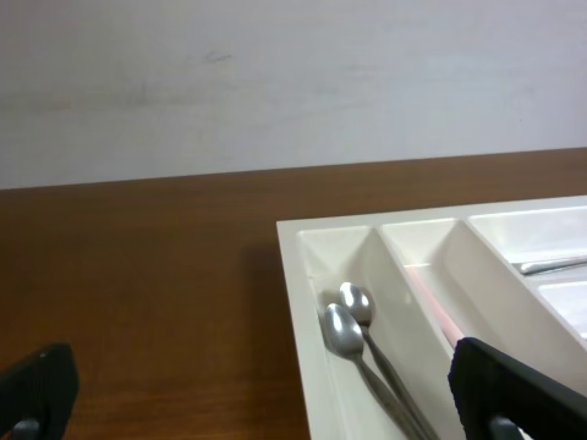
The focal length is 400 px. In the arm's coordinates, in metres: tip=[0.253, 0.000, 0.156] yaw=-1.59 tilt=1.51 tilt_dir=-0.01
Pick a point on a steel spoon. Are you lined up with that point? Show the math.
Steel spoon: pixel (356, 300)
Spot straight below the gripper: below the picture
Gap right in the picture ≈ 0.065 m
Gap up in the picture ≈ 0.183 m
Picture right, in the arm's axes = (cos(yaw), sin(yaw)) = (cos(-1.59), sin(-1.59)) = (-0.019, -1.000)
Picture up, in the arm's axes = (-sin(yaw), cos(yaw)) = (1.000, -0.019)
Move = gap right × picture right + gap up × picture up = 0.065 × (-0.019, -1.000) + 0.183 × (1.000, -0.019) = (0.182, -0.068) m
Target = tip + move = (0.253, 0.000) + (0.182, -0.068) = (0.435, -0.068) m
Distance to move = √(0.182² + (-0.068)²) = 0.194 m
Lined up (within 0.02 m)? 0.194 ≥ 0.02, so no
